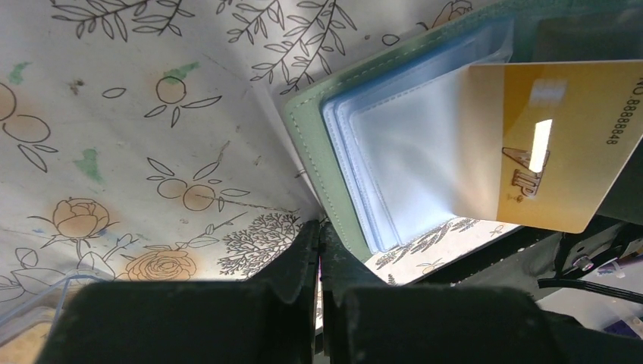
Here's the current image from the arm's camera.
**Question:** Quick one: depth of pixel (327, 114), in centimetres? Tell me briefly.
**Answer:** From the lens, pixel (327, 114) is about 11.0 cm away.

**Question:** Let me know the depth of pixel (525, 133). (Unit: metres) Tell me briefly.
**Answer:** Pixel (525, 133) lies at roughly 0.117 m from the camera.

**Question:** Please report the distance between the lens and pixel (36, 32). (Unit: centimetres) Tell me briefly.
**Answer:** In this image, the depth of pixel (36, 32) is roughly 7.6 cm.

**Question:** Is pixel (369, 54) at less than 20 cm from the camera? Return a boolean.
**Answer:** true

